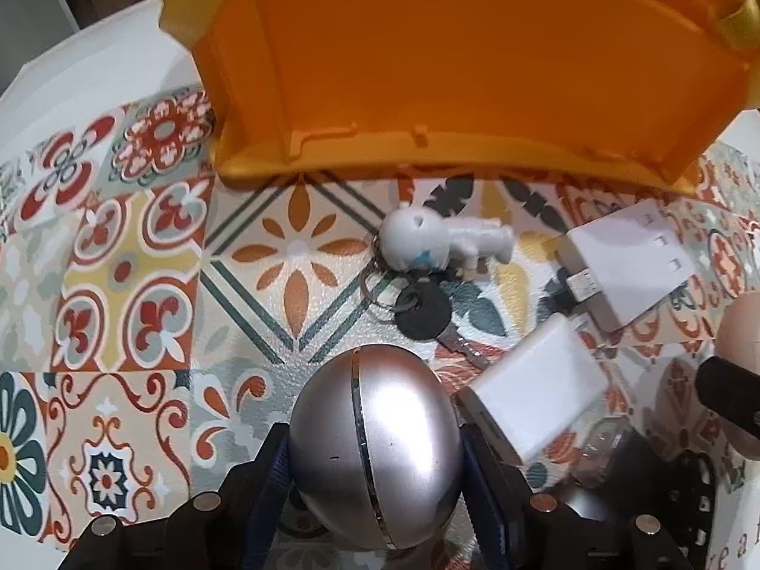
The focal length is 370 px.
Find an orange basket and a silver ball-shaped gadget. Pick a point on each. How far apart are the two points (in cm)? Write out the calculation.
Orange basket: pixel (470, 44), depth ≈ 10.0 cm
Silver ball-shaped gadget: pixel (376, 448), depth ≈ 9.3 cm
Offset in the image plane ≈ 14.0 cm
Depth offset = 10.0 − 9.3 = 0.7 cm
Straight-line distance = √(offset in the image plane² + depth offset²) = √(14.0² + 0.7²) = 14.0 cm
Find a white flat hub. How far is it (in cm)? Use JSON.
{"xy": [630, 261], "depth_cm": 13.9}
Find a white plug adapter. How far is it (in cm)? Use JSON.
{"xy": [542, 394], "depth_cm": 11.7}
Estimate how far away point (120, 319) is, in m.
0.144
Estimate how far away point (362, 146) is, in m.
0.150
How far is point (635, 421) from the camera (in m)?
0.136
